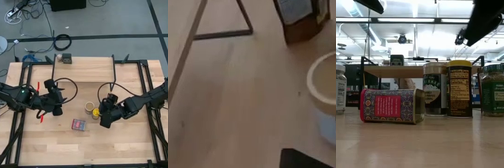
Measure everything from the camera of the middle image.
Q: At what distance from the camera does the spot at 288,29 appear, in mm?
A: approximately 429 mm
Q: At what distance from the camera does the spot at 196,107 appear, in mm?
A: approximately 448 mm
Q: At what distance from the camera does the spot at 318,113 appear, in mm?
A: approximately 303 mm
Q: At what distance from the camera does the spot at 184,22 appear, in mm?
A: approximately 337 mm
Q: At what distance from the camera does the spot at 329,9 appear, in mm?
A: approximately 451 mm
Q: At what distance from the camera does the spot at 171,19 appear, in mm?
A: approximately 347 mm
